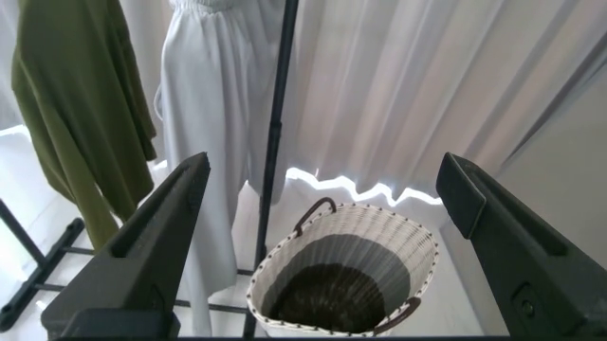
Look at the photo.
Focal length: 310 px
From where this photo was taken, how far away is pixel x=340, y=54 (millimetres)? Approx. 1196 mm
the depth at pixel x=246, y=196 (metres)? Approx. 1.463 m
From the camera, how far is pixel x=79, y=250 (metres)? Approx. 1.109 m
